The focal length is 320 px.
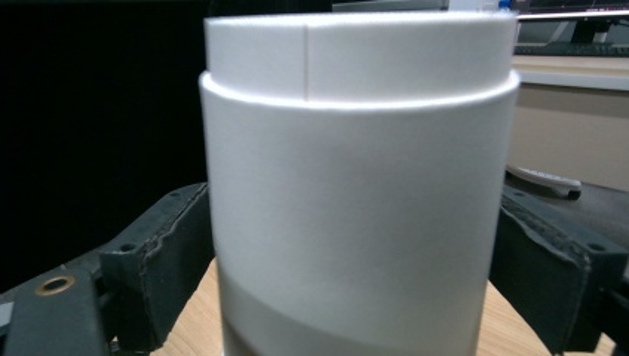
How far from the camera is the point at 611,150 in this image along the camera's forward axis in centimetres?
112.9

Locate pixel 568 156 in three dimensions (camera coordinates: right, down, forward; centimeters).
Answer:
(97.8, -8.1, 122.6)

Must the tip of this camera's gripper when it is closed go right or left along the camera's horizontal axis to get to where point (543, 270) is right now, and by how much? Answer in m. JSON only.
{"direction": "right", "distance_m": 0.041}

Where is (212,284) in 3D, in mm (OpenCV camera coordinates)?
(-154, 162, 489)

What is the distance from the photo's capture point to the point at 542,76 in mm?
1146

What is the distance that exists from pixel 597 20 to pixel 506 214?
179.5cm

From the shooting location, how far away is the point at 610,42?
55.26 inches

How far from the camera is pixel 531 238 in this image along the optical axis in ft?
0.234

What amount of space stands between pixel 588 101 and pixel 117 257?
4.814 feet

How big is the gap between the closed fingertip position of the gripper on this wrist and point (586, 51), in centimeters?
169.6

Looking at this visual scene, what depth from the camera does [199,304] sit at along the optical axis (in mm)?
453

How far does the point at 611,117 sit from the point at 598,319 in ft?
4.652

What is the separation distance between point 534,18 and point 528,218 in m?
1.763

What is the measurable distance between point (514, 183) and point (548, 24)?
0.871 m

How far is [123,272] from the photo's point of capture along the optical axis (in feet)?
0.208

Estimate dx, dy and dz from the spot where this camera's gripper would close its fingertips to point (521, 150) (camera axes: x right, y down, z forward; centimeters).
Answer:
(85.2, -11.9, 121.6)

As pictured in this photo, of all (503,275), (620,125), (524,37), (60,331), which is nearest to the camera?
(60,331)

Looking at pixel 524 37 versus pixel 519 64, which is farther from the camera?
pixel 524 37

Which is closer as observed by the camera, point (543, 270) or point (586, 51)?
point (543, 270)

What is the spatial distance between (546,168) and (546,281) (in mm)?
1522

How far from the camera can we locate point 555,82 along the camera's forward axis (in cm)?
112.9

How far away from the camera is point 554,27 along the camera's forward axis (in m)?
1.687

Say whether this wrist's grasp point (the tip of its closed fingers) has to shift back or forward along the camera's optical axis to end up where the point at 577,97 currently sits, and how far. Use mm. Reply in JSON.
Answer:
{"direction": "forward", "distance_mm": 1012}

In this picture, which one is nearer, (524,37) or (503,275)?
(503,275)

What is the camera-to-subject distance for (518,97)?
124.7 centimetres

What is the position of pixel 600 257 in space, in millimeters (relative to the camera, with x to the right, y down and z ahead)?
(54, 15, 61)

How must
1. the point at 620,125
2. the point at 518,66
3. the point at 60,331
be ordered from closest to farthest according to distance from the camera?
the point at 60,331
the point at 620,125
the point at 518,66
